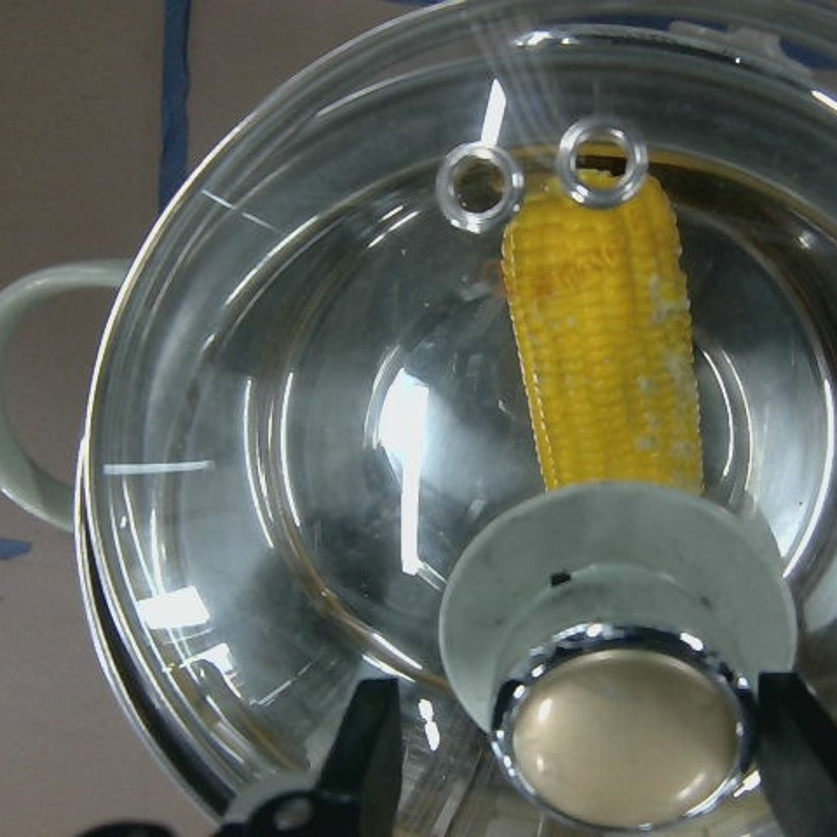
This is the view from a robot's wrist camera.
> how far ahead along the gripper direction is the lid
Answer in meters.
0.109
> To aim at the corn, where should the TCP go, across and up or down? Answer in meters. Positive means right and down.
+0.009, -0.087
> How far does the lid sit to either side of the jaws? Answer in meters. Positive means right.
-0.077
> What depth does the camera see the corn at? Answer in meters.
0.212
> wrist cam: the lid above or below the jaws' center line, how far
Answer in meters. Positive means down.
-0.046
